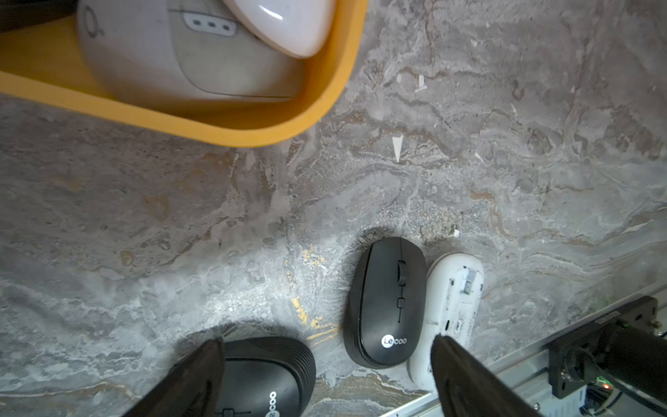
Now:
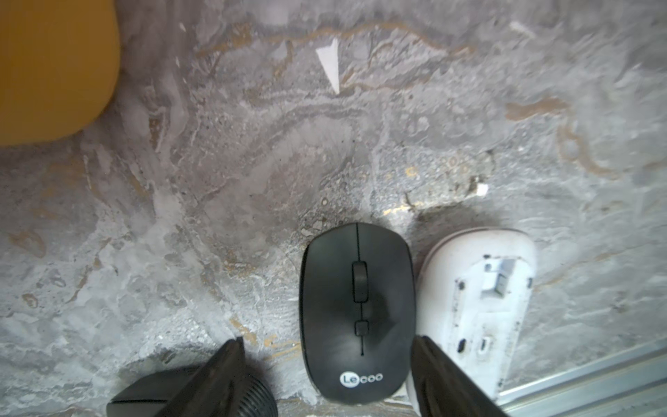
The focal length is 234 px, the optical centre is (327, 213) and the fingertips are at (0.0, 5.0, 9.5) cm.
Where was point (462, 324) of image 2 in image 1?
[450, 308]
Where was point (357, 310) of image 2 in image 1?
[399, 290]
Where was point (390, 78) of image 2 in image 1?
[423, 162]
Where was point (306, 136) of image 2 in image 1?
[377, 180]
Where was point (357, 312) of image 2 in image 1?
[399, 292]
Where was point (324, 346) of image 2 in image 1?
[376, 314]
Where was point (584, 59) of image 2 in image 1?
[501, 178]
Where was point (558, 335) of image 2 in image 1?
[485, 336]
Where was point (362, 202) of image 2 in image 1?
[397, 227]
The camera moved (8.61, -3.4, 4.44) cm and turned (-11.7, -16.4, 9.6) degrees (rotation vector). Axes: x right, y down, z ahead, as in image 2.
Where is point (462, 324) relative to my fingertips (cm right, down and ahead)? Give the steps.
Same point in image 1: (450, 308)
Lens distortion: small
Corrected for the turn = (450, 308) rotated by (11.7, 16.4, -9.6) degrees = (556, 240)
Parallax in x = 556 - 462 = 94 px
Pixels from centre = 556 - 327 = 229 px
Depth = (focal length × move right - pixels from centre × move ahead) / parallax = (234 × 8.61 - 229 × 4.44) / 94 = (2014.74 - 1016.76) / 94 = 997.98 / 94 = 10.6 cm
Right of the camera ≈ 6.2 cm
Down from the camera ≈ 4.7 cm
Offset = (right, down, depth) - fingertips = (6.2, 4.7, 10.6) - (0.0, 5.0, 9.5) = (6.2, -0.3, 1.1) cm
Between the fingers? no
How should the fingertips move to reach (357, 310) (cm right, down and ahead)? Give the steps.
Same point in image 1: (399, 290)
Lens distortion: small
Corrected for the turn = (399, 290) rotated by (11.7, 16.4, -9.6) degrees = (486, 227)
Parallax in x = 486 - 357 = 129 px
Pixels from centre = 486 - 327 = 159 px
Depth = (focal length × move right - pixels from centre × move ahead) / parallax = (234 × 8.61 - 159 × 4.44) / 129 = (2014.74 - 705.96) / 129 = 1308.78 / 129 = 10.1 cm
Right of the camera ≈ 1.3 cm
Down from the camera ≈ 3.9 cm
Offset = (right, down, depth) - fingertips = (1.3, 3.9, 10.1) - (0.0, 5.0, 9.5) = (1.3, -1.1, 0.6) cm
Between the fingers? maybe
